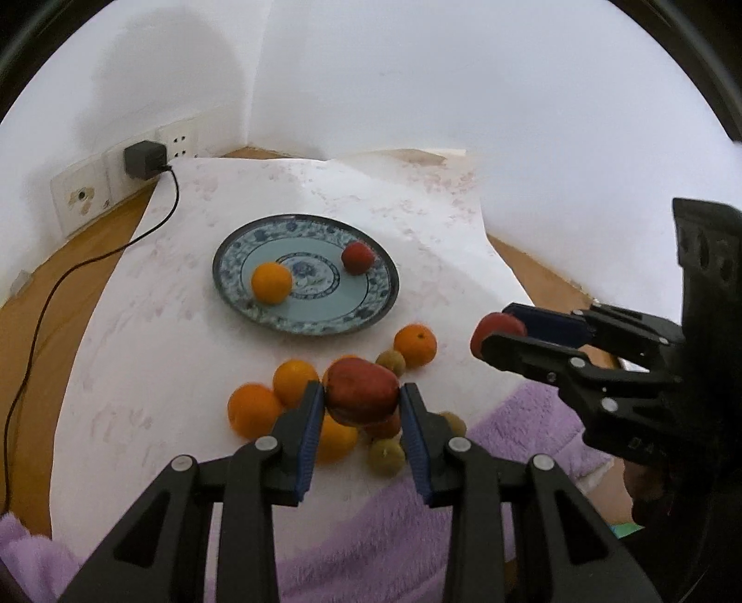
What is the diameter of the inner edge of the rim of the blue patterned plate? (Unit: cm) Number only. 16
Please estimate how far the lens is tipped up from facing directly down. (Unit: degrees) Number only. 47
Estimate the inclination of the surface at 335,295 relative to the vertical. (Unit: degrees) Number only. 88
